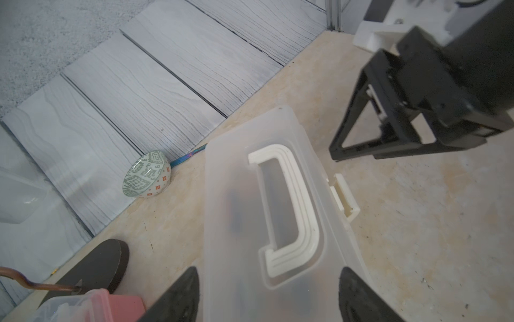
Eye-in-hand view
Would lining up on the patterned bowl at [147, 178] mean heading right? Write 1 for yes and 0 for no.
0
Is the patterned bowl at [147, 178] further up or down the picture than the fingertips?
up
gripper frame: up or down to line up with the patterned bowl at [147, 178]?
down
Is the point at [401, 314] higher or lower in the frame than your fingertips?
lower
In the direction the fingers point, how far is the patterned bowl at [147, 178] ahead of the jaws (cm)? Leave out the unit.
29.0
